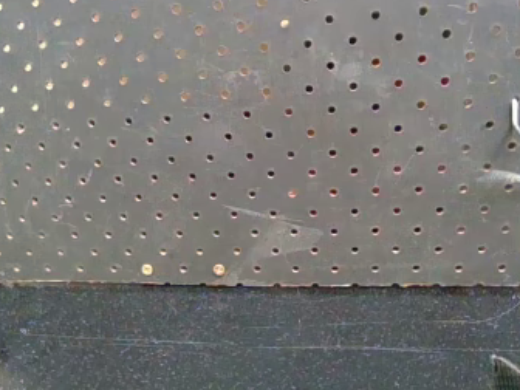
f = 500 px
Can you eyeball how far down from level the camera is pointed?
30°
